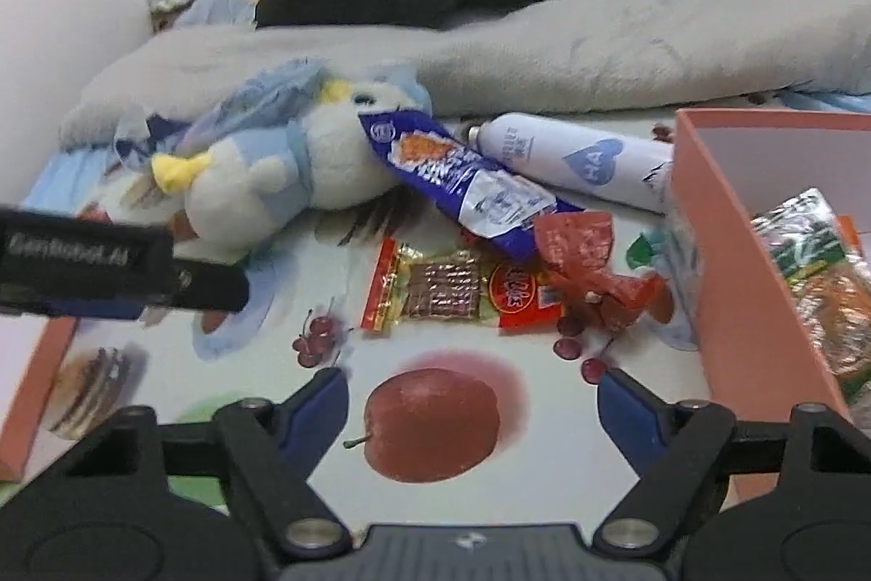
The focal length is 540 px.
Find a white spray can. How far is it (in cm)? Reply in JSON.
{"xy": [582, 156], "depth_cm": 43.6}
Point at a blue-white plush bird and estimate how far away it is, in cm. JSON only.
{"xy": [276, 170], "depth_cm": 40.2}
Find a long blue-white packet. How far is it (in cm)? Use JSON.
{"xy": [458, 178], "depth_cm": 41.3}
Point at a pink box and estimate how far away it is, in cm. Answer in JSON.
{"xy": [706, 236], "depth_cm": 29.9}
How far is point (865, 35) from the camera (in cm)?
54.2
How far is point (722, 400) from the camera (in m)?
0.277
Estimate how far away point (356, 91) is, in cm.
45.2
